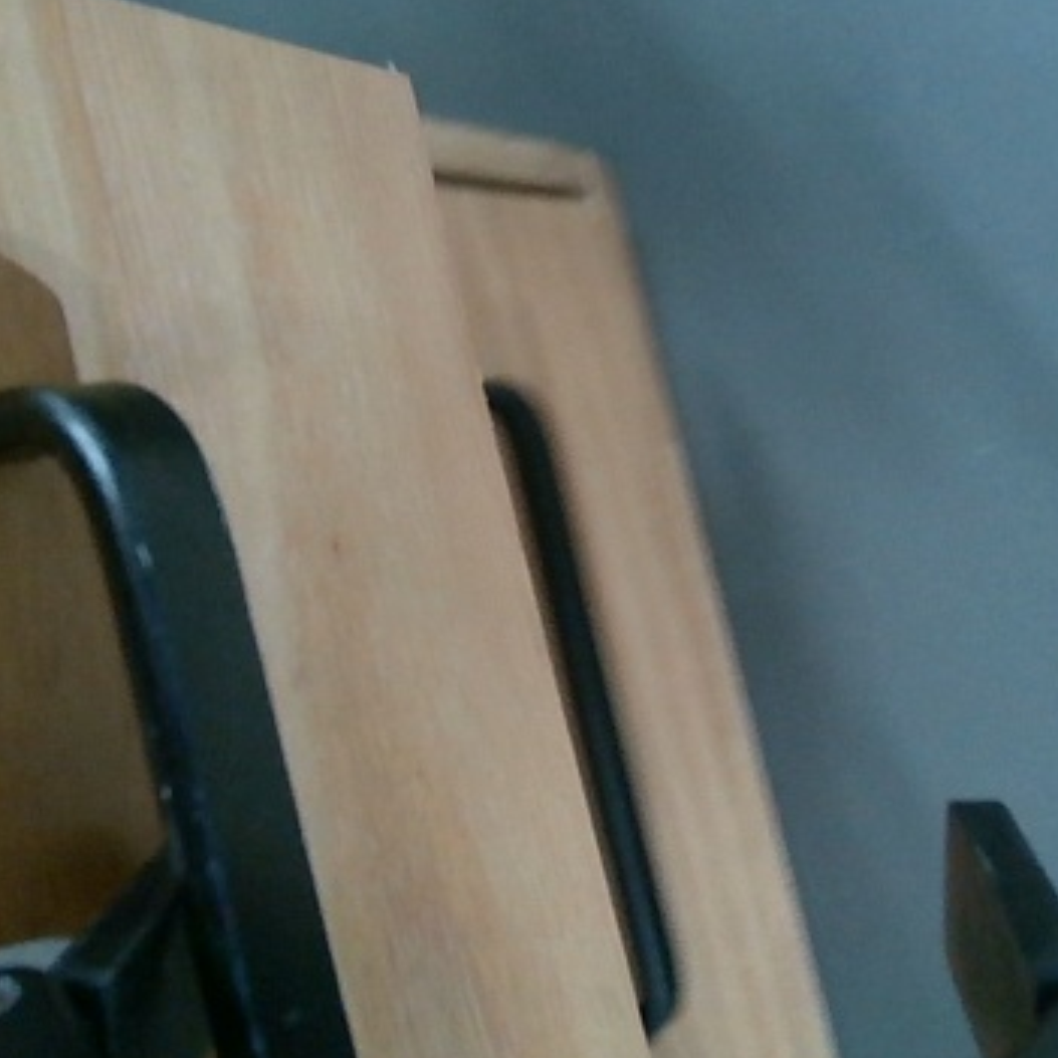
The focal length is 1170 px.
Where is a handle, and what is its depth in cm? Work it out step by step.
Position in the image: (607, 770)
Edge pixels: (509, 383), (668, 1021)
Size in pixels = √((668 − 509)² + (1021 − 383)²) = 658 px
Actual size ≈ 16.3 cm
Depth = focal length × actual size ÷ size in pixels = 1170 × 16.3 ÷ 658 = 29.0 cm
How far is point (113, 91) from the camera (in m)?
0.186
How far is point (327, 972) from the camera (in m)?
0.122
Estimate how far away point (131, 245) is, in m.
0.181
